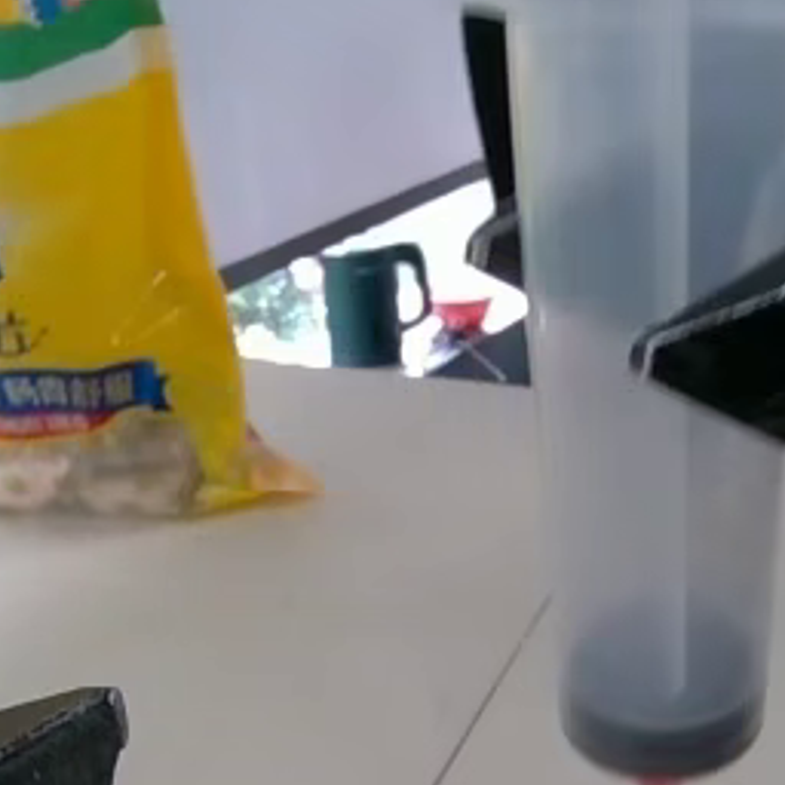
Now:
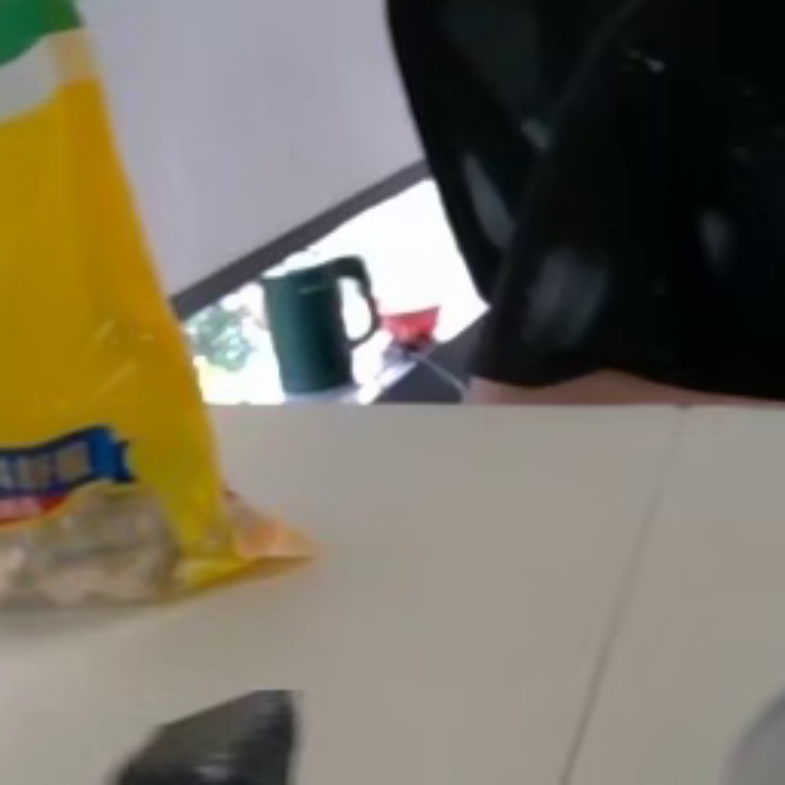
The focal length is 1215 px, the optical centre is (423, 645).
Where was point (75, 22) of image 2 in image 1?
[157, 21]
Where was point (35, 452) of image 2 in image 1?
[88, 376]
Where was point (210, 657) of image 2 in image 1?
[218, 567]
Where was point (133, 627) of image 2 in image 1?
[157, 537]
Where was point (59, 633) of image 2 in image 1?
[94, 535]
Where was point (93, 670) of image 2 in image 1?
[119, 567]
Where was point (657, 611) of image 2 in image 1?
hidden
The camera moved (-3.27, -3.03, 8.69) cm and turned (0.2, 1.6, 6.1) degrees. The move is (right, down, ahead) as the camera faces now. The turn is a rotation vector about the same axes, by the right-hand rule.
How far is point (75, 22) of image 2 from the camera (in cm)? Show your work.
Match in image 1: (157, 21)
Lens distortion: too large to triangulate
Depth by eye ≈ 45.0 cm
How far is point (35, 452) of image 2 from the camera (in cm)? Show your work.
Match in image 1: (88, 376)
Lens distortion: small
With the camera's turn undone = (88, 376) rotated by (-0.2, -1.6, -6.1) degrees = (25, 417)
Shift in y = 417 − 452 = -35 px
Pixels from centre = 417 − 645 = -228 px
Depth = (focal length × move down − pixels from centre × move ahead) / shift = (1215 × (-3.03) − (-228) × 8.69) / (-35) = (-3681.45 − (-1981.32)) / (-35) = -1700.13 / (-35) = 48.6 cm
